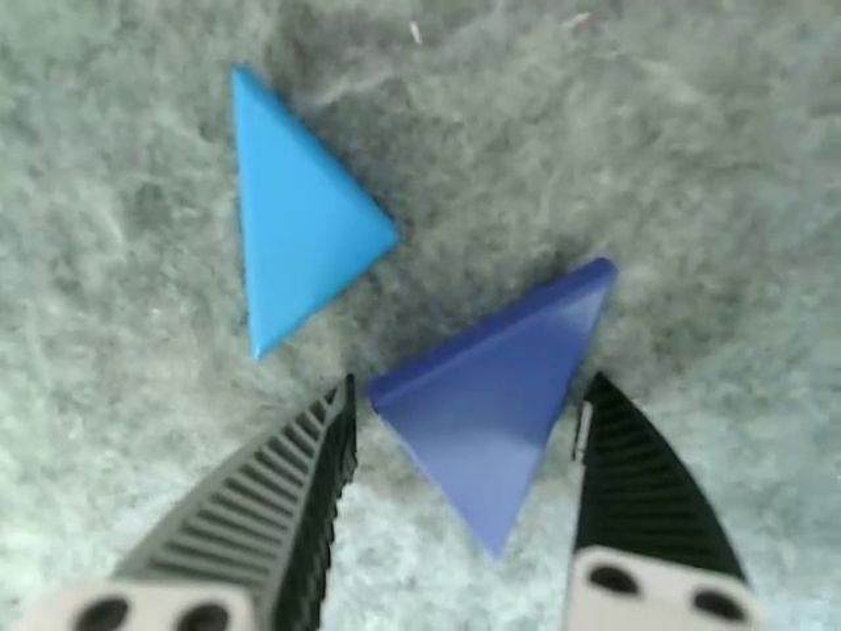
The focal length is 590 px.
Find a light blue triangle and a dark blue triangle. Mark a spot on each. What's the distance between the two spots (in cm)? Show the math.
Light blue triangle: pixel (313, 229), depth ≈ 9.5 cm
Dark blue triangle: pixel (475, 408), depth ≈ 11.0 cm
Offset across the image ≈ 4.1 cm
Depth offset = 11.0 - 9.5 = 1.5 cm
Total distance = sqrt(offset across the image^2 + depth offset^2) = sqrt(4.1^2 + 1.5^2) = 4.4 cm
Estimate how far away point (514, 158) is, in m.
0.100
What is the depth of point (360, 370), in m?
0.115
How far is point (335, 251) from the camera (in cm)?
9.6
